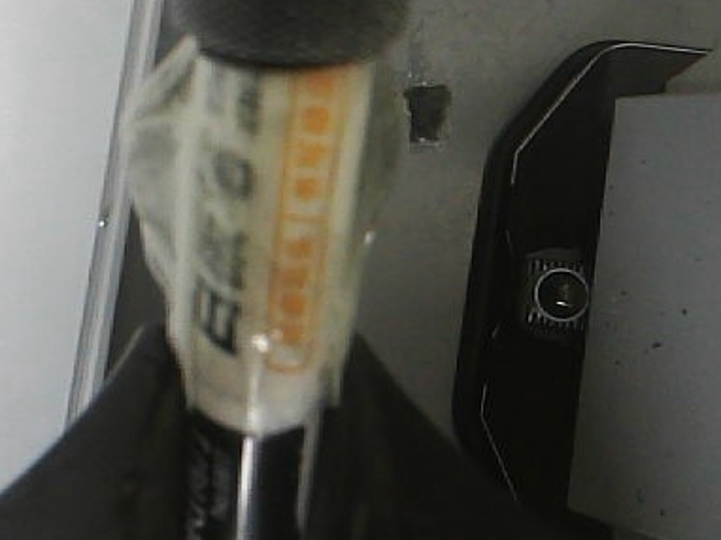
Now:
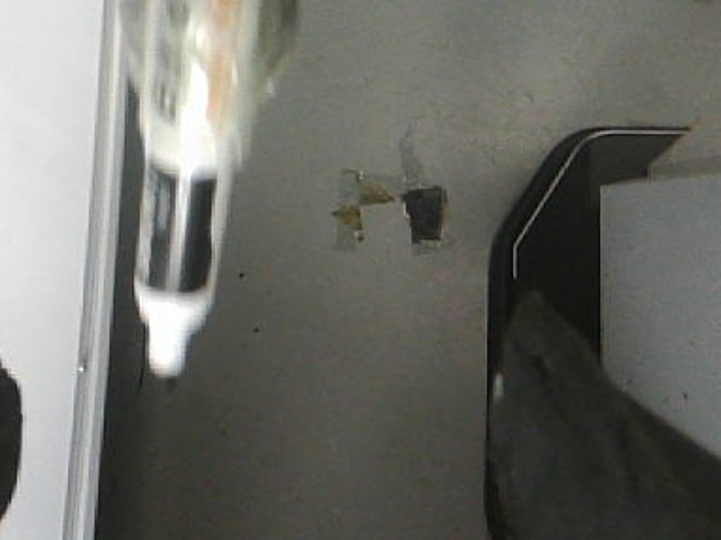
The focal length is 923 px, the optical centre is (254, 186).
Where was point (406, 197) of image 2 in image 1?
[409, 93]
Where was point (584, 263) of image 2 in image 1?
[588, 175]
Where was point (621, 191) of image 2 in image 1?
[641, 104]
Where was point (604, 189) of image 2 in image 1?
[621, 102]
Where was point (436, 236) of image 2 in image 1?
[435, 136]
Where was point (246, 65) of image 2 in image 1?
moved
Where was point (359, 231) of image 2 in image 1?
hidden
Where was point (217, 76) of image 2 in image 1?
moved
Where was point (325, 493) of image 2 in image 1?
hidden
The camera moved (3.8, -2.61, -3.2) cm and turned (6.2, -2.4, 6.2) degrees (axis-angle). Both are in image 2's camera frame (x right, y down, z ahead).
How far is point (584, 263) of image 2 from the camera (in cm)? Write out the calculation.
Same point in image 1: (588, 175)
Lens distortion: small
With the camera's turn undone = (588, 175) rotated by (-6.2, 2.4, -6.2) degrees = (636, 237)
Parallax in x = 636 - 584 = 52 px
Pixels from centre = 636 - 254 = 382 px
Depth = (focal length · move right - pixels from centre · move ahead) / parallax = (923 · 3.8 - 382 · (-3.2)) / 52 = (3507.4 - (-1222.4)) / 52 = 4729.8 / 52 = 91.0 cm
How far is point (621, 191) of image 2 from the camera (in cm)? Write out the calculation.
Same point in image 1: (641, 104)
Lens distortion: small
With the camera's turn undone = (641, 104) rotated by (-6.2, 2.4, -6.2) degrees = (679, 159)
Parallax in x = 679 - 621 = 58 px
Pixels from centre = 679 - 254 = 425 px
Depth = (focal length · move right - pixels from centre · move ahead) / parallax = (923 · 3.8 - 425 · (-3.2)) / 58 = (3507.4 - (-1360)) / 58 = 4867.4 / 58 = 83.9 cm
